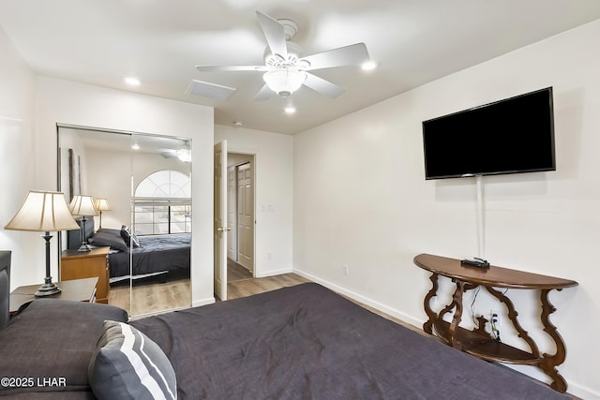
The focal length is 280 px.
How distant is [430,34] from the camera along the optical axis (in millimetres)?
2004

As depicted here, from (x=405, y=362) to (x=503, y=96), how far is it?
7.44 feet

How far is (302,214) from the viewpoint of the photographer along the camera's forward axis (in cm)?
491

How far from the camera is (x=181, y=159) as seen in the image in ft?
11.0

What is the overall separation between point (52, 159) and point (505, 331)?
173 inches

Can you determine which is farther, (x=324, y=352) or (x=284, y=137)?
(x=284, y=137)

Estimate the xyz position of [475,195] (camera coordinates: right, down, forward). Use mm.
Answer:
(1591, -42, 2516)

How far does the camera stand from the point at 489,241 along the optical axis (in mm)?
2404

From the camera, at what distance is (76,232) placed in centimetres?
277

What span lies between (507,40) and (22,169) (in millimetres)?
3959

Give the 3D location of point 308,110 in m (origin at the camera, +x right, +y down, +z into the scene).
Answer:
(0.12, -1.19, 3.68)

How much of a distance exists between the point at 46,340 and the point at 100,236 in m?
2.18

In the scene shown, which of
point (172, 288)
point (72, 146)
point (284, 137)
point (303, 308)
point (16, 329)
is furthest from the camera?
point (284, 137)

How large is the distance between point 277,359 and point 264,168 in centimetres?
384

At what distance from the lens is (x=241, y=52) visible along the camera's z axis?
224cm

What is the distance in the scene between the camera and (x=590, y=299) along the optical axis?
1893 mm

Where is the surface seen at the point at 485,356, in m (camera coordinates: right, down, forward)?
(1.38, 1.17, 2.07)

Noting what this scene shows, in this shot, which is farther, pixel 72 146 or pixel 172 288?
pixel 172 288

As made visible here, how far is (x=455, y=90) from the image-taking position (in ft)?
8.68

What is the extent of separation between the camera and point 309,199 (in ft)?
15.5

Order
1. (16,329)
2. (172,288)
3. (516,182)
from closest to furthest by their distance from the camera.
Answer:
(16,329) < (516,182) < (172,288)

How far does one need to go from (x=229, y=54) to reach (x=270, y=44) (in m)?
0.82

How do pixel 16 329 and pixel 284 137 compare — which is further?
pixel 284 137
